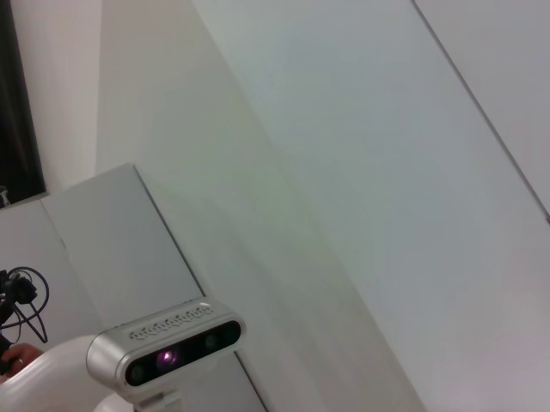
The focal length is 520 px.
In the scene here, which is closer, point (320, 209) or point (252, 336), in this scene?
point (320, 209)

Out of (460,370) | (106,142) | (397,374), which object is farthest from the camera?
(106,142)

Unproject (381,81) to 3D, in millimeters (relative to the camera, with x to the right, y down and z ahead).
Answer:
(111, -140, 579)

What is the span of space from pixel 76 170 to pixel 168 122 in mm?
1040

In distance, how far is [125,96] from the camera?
4.993 ft

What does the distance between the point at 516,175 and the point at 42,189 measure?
9.627 ft

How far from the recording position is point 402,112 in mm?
574

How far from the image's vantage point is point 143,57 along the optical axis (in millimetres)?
1318

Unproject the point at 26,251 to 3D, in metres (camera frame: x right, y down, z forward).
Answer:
(-0.760, 0.132, 1.572)

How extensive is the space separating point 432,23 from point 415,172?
16.7 centimetres

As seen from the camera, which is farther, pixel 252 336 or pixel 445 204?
pixel 252 336

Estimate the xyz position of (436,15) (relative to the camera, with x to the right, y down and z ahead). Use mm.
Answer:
(146, -181, 492)

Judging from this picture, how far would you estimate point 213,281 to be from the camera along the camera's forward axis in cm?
161.4

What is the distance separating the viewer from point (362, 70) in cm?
59.4

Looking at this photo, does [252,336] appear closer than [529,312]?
No

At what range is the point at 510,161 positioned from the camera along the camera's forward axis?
49.5 cm

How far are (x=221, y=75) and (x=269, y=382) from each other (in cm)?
96.1

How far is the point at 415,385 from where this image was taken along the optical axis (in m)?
0.791

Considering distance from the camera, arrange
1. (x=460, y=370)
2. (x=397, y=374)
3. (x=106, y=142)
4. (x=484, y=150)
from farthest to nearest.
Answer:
1. (x=106, y=142)
2. (x=397, y=374)
3. (x=460, y=370)
4. (x=484, y=150)

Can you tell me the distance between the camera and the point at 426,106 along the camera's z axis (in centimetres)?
54.5

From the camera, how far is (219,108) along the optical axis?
44.97 inches

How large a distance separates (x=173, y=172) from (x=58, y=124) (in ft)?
3.139

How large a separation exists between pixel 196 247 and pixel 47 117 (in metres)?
1.120
